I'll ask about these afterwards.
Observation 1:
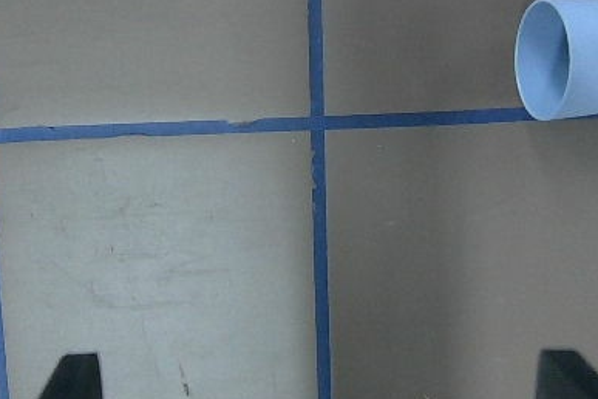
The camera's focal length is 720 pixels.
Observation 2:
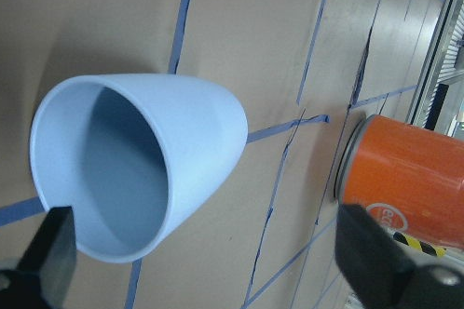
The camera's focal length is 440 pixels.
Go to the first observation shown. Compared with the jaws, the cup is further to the right in the image.
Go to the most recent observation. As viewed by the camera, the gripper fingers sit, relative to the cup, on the right.
